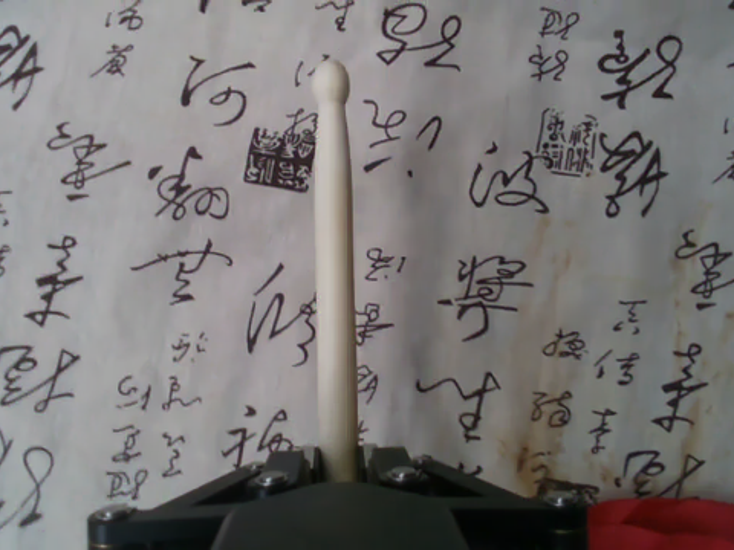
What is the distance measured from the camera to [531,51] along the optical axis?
338 millimetres

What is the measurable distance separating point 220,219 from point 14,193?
0.098 m

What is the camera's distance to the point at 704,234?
1.119 feet

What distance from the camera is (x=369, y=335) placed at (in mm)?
333

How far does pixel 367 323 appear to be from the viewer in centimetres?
33.3

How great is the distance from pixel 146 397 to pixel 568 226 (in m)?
0.219

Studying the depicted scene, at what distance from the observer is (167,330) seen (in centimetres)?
32.8

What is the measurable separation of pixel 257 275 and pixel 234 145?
6.3 cm

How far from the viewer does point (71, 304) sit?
0.327 metres

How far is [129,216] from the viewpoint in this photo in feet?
1.069

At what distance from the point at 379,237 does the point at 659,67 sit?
16.1 centimetres

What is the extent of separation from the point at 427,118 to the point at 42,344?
213mm

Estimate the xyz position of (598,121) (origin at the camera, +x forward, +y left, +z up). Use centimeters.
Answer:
(34.0, -11.3, 7.5)

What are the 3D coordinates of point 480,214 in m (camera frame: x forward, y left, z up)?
(0.336, -0.055, 0.029)

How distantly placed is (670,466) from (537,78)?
0.198m

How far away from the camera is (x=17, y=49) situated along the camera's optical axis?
0.327 metres

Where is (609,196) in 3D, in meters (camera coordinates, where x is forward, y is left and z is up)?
(0.338, -0.117, 0.038)

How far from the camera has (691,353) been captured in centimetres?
34.1
